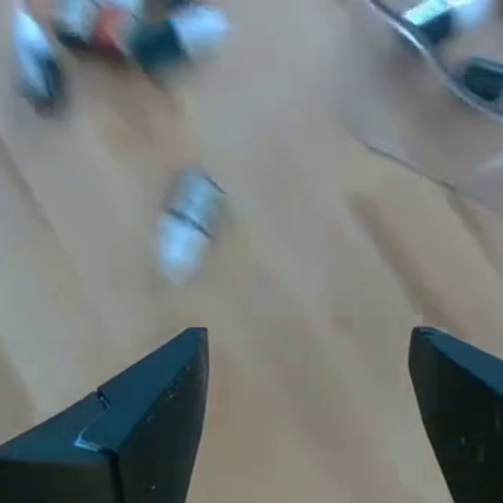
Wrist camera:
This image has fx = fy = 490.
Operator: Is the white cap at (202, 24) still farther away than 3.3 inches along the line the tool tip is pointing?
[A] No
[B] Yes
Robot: B
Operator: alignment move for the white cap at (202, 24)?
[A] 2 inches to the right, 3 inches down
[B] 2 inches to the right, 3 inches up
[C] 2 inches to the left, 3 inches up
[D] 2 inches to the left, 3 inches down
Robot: C
